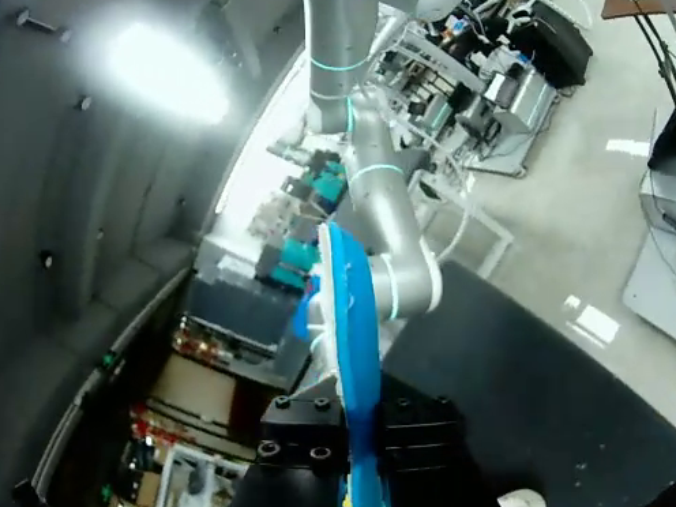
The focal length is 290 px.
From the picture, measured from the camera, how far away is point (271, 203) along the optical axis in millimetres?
5040

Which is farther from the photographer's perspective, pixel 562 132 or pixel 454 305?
pixel 562 132

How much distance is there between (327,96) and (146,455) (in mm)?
2716

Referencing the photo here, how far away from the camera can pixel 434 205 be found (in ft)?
7.816

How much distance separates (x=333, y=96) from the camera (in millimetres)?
381

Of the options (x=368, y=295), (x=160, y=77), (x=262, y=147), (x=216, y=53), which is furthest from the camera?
(x=262, y=147)

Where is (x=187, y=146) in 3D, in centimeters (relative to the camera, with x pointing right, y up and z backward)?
(-229.4, 163.3, -372.8)

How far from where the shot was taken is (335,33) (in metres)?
0.266

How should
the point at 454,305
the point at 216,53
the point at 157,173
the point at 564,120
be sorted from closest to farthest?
the point at 454,305
the point at 564,120
the point at 216,53
the point at 157,173

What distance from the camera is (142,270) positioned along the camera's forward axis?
3.849m

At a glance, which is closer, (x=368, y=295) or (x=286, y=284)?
(x=368, y=295)

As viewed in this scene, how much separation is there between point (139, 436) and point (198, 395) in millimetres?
1974

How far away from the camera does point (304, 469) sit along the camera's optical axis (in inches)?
2.37

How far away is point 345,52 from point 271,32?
4618mm

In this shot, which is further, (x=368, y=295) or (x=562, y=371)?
(x=562, y=371)

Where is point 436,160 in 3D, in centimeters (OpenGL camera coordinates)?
(97.1, 94.8, -266.5)

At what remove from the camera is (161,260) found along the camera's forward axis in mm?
4328

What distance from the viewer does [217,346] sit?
403.5cm

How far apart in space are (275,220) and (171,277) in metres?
2.232

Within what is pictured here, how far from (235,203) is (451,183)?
3.926 meters

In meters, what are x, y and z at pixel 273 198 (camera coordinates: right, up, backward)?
(-1.158, 0.986, -5.000)

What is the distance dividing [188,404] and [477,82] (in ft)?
16.106

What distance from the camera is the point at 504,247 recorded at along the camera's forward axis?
4.591 ft
